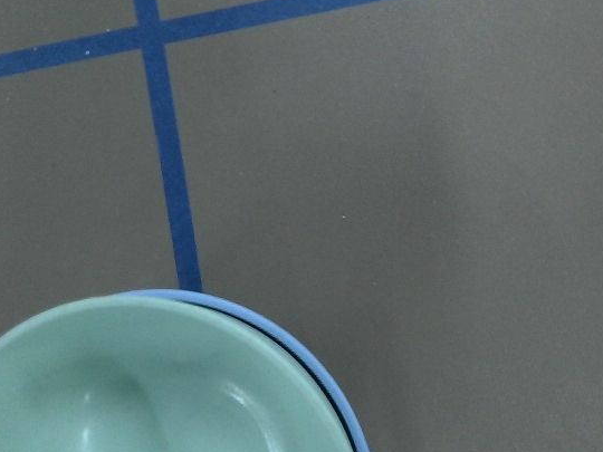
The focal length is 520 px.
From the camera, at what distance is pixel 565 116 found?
207 mm

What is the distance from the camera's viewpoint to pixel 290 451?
0.180 metres

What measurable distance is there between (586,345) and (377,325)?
0.084 meters

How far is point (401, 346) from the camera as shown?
210mm

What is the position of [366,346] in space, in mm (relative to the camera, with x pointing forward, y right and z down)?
(212, 27, 50)

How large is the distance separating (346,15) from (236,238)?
104 mm

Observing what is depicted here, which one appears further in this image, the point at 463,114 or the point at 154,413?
the point at 463,114

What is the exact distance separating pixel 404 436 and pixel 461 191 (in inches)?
4.09

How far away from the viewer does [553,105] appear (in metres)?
0.208

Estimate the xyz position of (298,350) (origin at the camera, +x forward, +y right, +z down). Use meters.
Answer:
(0.193, -0.001, 0.047)

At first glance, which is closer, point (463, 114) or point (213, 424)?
point (213, 424)

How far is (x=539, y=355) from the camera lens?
20.5cm

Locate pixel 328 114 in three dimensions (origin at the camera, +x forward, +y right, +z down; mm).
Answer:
(216, 11, -47)

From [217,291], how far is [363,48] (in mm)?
119

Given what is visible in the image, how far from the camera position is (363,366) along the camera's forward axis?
21.2 centimetres

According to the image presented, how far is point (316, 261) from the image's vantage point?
0.705ft

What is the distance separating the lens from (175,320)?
17.1cm

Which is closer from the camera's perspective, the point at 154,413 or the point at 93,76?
the point at 154,413

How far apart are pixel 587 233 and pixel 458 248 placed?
2.04 inches

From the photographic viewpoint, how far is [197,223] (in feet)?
0.722

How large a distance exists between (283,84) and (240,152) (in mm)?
34
